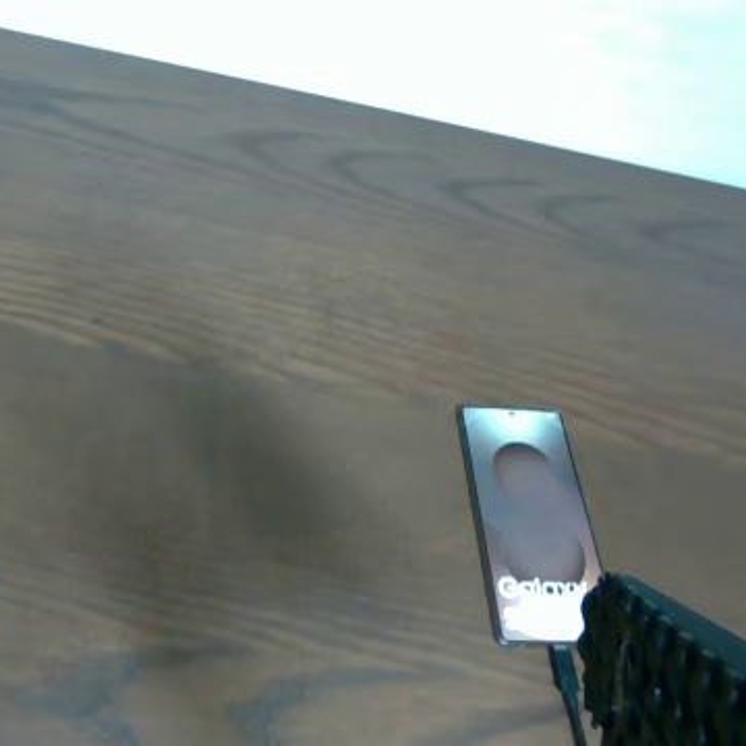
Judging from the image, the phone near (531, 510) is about 16.1 centimetres long.
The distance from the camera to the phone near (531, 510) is 44.7 centimetres.
